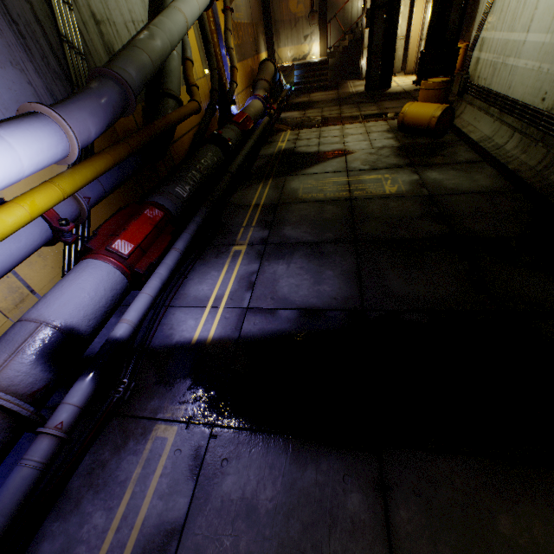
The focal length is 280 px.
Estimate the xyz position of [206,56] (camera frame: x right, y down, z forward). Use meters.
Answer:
(-2.43, -7.58, 9.53)

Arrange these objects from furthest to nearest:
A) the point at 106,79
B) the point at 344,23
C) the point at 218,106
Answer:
the point at 344,23
the point at 218,106
the point at 106,79

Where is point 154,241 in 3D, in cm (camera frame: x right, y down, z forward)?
(-198, -57, 448)

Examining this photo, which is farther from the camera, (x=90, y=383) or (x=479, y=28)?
(x=479, y=28)

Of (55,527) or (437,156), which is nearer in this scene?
(55,527)

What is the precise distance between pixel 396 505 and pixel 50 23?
23.7ft

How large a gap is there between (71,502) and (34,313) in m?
1.88

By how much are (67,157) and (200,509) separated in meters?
3.87

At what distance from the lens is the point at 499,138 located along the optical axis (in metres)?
6.62

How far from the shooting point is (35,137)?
109 inches

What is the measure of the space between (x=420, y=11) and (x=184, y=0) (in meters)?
15.0

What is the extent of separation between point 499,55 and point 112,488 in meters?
10.8

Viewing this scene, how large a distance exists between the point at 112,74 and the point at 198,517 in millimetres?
5202

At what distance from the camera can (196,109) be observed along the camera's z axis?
6.32m

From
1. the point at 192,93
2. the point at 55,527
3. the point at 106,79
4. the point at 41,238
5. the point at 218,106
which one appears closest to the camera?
the point at 55,527

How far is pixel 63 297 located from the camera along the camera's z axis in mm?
3203

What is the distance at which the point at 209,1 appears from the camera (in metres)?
6.76

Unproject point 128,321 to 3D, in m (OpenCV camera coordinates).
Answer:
(-1.84, 0.55, 3.43)

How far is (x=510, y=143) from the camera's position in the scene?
20.5 ft

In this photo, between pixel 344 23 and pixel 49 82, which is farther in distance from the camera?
pixel 344 23

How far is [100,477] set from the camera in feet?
8.00

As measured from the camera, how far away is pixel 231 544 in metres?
2.01

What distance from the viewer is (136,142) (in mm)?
4375
